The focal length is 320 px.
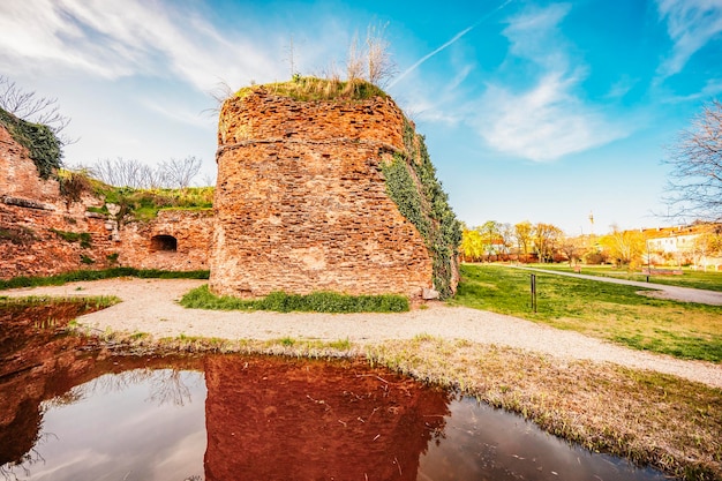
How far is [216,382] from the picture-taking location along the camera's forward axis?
5.07 m

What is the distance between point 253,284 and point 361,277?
3569mm

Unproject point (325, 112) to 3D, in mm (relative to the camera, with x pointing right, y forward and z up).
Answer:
(-1195, 10719, 4348)

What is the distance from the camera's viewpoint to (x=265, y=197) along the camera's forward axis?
1052cm

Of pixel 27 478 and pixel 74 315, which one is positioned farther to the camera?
pixel 74 315

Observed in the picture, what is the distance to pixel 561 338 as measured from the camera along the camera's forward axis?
24.3 feet

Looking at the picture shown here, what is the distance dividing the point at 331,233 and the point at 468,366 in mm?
6095

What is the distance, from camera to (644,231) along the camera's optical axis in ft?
250

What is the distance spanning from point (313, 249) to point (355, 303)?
2.23 meters

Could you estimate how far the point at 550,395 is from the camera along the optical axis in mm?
4449

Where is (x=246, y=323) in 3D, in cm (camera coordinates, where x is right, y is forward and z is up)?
(-299, 823, -217)

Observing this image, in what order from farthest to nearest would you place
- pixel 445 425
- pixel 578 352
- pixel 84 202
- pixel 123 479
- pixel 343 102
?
pixel 84 202 > pixel 343 102 > pixel 578 352 > pixel 445 425 > pixel 123 479

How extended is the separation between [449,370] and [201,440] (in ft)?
12.1

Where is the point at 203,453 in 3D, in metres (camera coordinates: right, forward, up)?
(-1.70, 3.40, -2.30)

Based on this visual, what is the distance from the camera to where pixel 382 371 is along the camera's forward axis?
5.44m

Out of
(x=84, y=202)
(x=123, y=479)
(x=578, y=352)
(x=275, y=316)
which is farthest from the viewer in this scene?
(x=84, y=202)

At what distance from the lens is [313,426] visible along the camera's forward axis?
3814 mm

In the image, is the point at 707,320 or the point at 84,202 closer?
the point at 707,320

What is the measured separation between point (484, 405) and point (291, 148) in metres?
9.18

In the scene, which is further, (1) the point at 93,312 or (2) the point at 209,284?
(2) the point at 209,284

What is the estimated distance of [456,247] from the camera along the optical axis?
1644 cm

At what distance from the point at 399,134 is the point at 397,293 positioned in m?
5.83

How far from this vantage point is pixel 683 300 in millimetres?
13133
